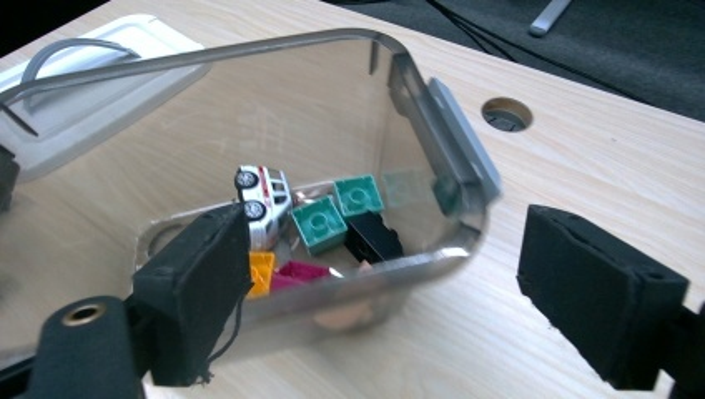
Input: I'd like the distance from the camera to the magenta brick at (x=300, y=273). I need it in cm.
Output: 24.5 cm
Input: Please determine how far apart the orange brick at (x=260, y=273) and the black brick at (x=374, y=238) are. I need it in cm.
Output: 8.2 cm
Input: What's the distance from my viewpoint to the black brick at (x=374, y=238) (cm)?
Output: 24.7 cm
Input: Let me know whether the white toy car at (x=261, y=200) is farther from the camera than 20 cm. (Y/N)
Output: Y
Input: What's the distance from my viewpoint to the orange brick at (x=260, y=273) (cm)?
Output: 24.6 cm
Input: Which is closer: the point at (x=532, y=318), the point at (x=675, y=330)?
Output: the point at (x=675, y=330)
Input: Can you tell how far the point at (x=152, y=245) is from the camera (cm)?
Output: 28.7 cm
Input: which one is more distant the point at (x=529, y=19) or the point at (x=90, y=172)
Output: the point at (x=529, y=19)
